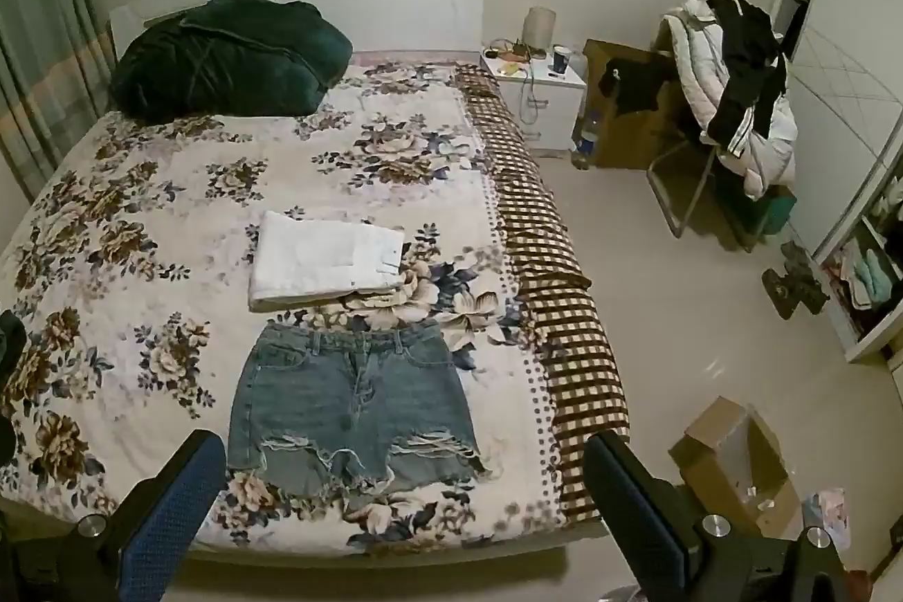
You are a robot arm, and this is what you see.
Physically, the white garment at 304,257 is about 324 mm in length.
